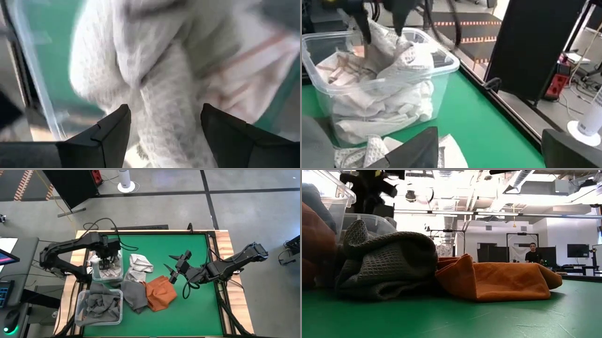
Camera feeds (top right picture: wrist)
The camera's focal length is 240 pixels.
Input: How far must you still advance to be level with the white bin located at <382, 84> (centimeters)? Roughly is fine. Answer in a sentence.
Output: The gripper's remaining advance to be level with the white bin located at <382, 84> is 27cm.
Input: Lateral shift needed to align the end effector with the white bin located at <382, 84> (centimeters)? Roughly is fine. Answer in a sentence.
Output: In the left-right direction, the white bin located at <382, 84> is displaced from the claw by 15cm left.
